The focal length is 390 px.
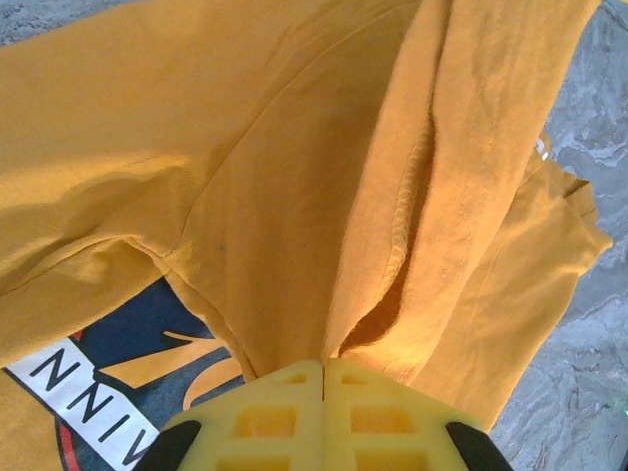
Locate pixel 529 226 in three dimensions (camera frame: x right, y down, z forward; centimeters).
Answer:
(13.8, -0.6, 24.9)

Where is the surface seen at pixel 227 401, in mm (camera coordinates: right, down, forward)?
(-15, 29, 68)

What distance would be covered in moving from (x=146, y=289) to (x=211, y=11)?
4.61 inches

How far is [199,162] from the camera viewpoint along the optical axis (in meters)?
0.15

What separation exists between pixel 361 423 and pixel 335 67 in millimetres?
162

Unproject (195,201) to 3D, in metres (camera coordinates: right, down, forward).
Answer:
(-0.046, -0.013, 0.153)

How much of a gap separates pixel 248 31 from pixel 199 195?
76 mm

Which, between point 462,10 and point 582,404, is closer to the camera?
point 462,10

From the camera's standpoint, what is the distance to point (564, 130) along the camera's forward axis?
294 millimetres

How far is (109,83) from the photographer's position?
142 millimetres

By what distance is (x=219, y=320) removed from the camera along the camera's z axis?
0.15 meters

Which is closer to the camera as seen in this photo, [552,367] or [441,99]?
[441,99]

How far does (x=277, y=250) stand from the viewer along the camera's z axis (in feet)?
0.53

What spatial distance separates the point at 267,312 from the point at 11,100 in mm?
113

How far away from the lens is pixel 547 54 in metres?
0.13

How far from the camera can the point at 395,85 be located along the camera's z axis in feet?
0.37

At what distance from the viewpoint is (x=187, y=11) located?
158 millimetres

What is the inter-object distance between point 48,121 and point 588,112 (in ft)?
1.20

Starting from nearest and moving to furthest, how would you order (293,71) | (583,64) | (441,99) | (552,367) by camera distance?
(441,99), (293,71), (552,367), (583,64)

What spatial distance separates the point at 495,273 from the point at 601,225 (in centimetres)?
14.5

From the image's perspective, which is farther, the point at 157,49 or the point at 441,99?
the point at 157,49

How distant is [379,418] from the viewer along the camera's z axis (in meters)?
0.07

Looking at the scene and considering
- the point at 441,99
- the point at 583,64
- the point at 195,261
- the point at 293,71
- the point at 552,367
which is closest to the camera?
the point at 441,99
